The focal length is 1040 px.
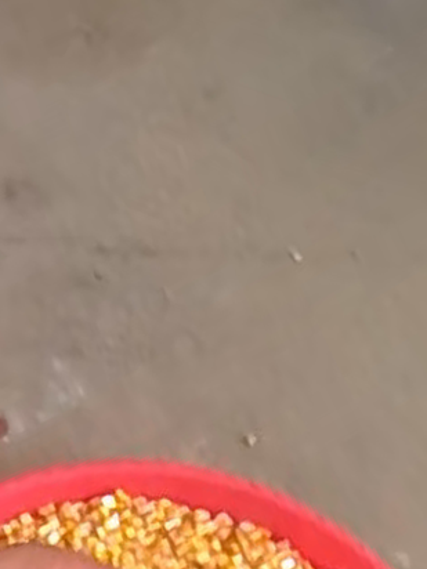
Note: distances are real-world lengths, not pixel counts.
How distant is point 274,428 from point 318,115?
0.315 m

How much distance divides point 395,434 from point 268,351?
11.9 centimetres

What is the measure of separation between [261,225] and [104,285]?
0.475ft

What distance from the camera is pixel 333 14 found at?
106.0 centimetres

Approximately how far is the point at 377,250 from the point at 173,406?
0.757 feet

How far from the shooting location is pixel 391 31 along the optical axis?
1.063 m

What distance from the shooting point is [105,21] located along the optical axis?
1.010 metres

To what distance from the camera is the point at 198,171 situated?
913mm

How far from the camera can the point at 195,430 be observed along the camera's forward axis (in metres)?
0.806

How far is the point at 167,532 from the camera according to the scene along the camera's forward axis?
2.375ft

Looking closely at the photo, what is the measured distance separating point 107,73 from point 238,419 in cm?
35.9

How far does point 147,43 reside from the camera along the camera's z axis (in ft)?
3.271

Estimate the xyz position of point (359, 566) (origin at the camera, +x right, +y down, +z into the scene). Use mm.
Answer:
(99, 192, 706)

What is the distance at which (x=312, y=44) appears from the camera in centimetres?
102.3

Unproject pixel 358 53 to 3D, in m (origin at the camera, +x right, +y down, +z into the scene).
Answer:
(0.139, -0.224, 1.027)

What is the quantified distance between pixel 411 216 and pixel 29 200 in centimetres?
33.6

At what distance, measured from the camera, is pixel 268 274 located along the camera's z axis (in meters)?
0.879

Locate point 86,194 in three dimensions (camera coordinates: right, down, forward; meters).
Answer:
(-0.112, -0.079, 0.908)
